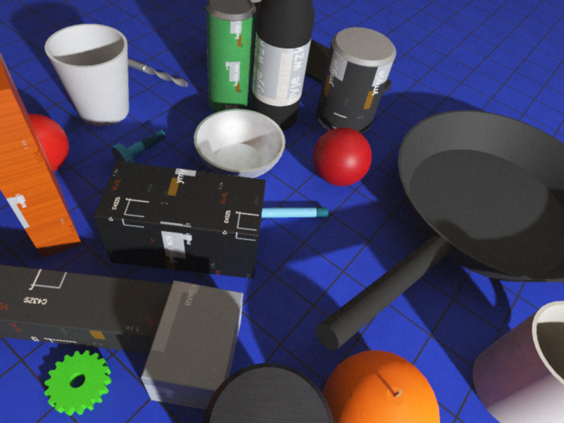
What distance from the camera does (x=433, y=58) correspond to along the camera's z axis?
2.260 feet

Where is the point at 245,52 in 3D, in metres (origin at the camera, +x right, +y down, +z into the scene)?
(-0.040, -0.177, 0.486)

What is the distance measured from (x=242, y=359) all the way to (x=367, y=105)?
1.045 ft

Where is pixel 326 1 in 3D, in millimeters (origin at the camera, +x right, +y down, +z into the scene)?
(77, -367, 763)

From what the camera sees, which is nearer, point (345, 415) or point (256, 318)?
point (345, 415)

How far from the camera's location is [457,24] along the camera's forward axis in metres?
0.77

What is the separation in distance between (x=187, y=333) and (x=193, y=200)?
0.11 meters

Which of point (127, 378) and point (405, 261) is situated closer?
point (127, 378)

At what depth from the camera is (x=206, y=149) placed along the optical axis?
494 millimetres

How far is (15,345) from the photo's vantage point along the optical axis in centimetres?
35.5

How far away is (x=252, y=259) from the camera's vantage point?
15.24 inches

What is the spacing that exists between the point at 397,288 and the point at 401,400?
95mm

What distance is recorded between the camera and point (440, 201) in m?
0.50

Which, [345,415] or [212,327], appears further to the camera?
[212,327]

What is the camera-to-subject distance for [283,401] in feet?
0.81

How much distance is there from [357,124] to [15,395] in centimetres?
43.5

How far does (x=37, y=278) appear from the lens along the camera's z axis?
13.85 inches
